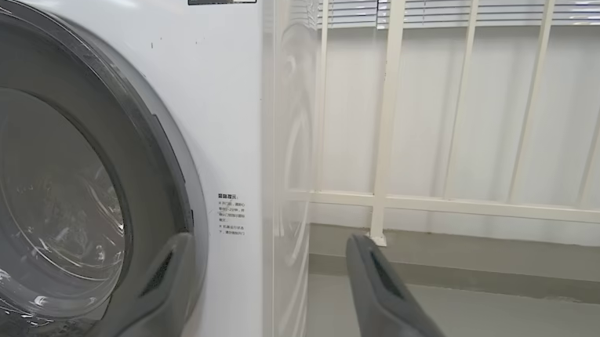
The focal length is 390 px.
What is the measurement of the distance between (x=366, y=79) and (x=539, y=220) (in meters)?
0.779

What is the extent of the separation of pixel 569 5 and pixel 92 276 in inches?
56.31

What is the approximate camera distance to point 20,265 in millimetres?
525

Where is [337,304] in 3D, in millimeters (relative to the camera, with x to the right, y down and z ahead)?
(108, 398, 1106)

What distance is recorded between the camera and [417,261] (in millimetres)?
1251

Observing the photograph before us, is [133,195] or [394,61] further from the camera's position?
[394,61]

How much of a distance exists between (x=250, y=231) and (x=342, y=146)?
1.092 meters

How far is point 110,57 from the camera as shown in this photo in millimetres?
377

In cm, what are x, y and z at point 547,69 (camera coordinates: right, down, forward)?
(76.5, -30.4, 131.6)

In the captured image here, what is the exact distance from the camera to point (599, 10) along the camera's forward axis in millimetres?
1224

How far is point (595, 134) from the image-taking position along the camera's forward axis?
126.6 cm

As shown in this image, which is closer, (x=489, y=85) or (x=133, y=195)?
(x=133, y=195)

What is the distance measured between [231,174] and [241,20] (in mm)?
144

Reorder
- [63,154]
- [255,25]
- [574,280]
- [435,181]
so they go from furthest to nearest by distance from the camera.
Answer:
[435,181]
[574,280]
[63,154]
[255,25]

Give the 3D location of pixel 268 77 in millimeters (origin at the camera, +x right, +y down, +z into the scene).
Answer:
(-32, -87, 389)

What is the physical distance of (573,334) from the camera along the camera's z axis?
1.015 m

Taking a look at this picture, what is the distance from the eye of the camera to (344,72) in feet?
4.662

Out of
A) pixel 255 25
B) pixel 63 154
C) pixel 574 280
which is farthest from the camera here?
pixel 574 280

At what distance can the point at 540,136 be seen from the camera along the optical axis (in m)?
1.354

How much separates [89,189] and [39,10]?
0.212 meters

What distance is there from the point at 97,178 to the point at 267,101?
0.242 m

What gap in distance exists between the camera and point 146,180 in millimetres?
380

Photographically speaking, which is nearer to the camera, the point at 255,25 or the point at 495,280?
the point at 255,25
